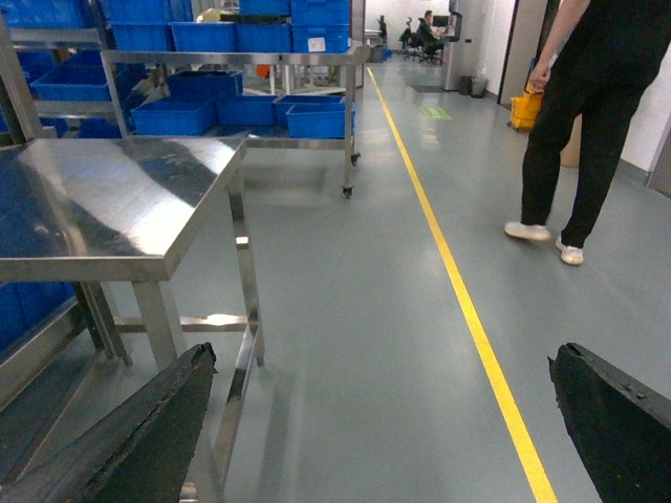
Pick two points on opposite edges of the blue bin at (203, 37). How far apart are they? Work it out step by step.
Actual span ≈ 34.8 cm
Endpoints: (174, 37), (235, 37)
Apparent span = 235 - 174 = 61 px
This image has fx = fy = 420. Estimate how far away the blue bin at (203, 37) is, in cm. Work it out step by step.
Distance from the camera = focal length * actual span / apparent span = 420 * 34.8 / 61 = 239.6 cm
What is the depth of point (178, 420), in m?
0.081
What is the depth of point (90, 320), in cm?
136.1
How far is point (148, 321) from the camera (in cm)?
62.1
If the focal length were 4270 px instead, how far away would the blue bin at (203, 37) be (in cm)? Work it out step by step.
Distance from the camera = focal length * actual span / apparent span = 4270 * 34.8 / 61 = 2436.0 cm
